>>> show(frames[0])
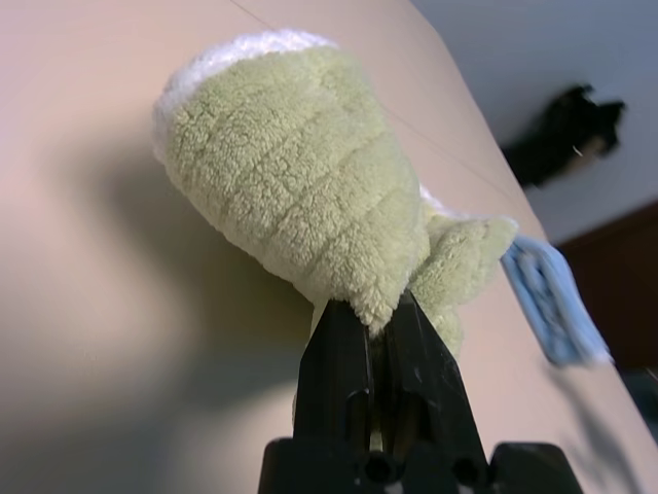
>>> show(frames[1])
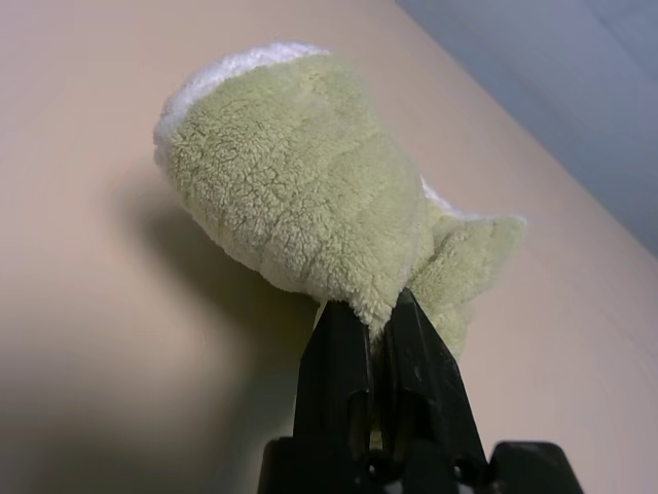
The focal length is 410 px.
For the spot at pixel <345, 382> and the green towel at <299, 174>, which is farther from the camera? the green towel at <299, 174>
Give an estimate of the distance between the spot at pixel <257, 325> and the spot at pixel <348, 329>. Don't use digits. three inches
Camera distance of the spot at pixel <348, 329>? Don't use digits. three inches
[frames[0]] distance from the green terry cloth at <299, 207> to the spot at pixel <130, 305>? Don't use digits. three inches
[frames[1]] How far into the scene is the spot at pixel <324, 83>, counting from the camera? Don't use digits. four inches
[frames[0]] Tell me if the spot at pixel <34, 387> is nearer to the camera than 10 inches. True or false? true
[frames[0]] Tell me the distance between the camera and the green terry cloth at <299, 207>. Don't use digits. four inches
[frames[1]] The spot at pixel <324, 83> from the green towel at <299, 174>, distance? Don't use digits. one inch
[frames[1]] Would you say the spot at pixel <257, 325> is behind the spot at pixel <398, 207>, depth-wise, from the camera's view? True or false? true
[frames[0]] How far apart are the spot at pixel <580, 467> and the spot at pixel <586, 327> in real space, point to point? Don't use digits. six inches
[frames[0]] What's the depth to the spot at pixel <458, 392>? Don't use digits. three inches
